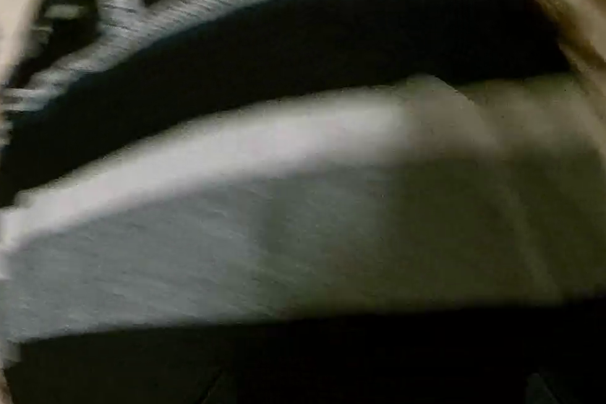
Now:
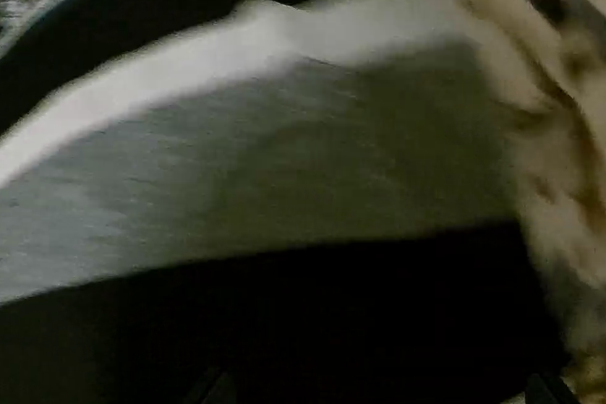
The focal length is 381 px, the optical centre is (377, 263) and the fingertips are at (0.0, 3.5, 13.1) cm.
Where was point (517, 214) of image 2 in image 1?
out of view
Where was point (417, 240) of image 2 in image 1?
[541, 307]
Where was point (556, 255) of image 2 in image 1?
out of view
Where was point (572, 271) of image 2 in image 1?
out of view
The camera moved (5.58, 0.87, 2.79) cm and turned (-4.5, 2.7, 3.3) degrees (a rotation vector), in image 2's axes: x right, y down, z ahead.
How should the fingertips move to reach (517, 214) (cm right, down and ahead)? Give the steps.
In image 1: out of view, so can't triangulate
Depth by eye ≈ 14.1 cm
Right of the camera ≈ 5.5 cm
Down from the camera ≈ -1.9 cm
Offset = (right, down, depth) − fingertips = (5.5, -1.9, 14.1) − (0.0, 3.5, 13.1) = (5.5, -5.4, 1.0) cm
Is that point where the fingertips would close? no
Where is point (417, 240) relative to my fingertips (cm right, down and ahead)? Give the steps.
In image 1: (541, 307)
Lens distortion: too large to triangulate
Depth by eye ≈ 14.1 cm
Right of the camera = (x − centre x) × depth ÷ focal length = (417 − 377) × 14.1 ÷ 381 = 1.5 cm
Down from the camera = (y − centre y) × depth ÷ focal length = (240 − 263) × 14.1 ÷ 381 = -0.9 cm
Offset = (right, down, depth) − fingertips = (1.5, -0.9, 14.1) − (0.0, 3.5, 13.1) = (1.5, -4.4, 1.0) cm
Is that point where the fingertips would close? no
